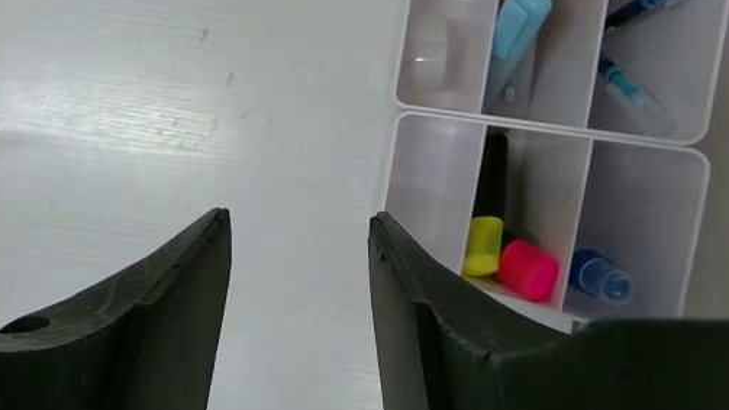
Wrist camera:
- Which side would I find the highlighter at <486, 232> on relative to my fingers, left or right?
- right
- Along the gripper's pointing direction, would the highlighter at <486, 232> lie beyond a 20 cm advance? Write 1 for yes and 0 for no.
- 0
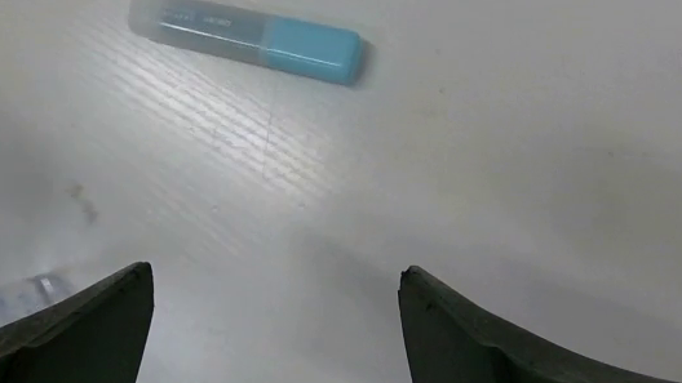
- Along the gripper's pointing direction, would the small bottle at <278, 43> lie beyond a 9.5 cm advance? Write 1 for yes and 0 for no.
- 1
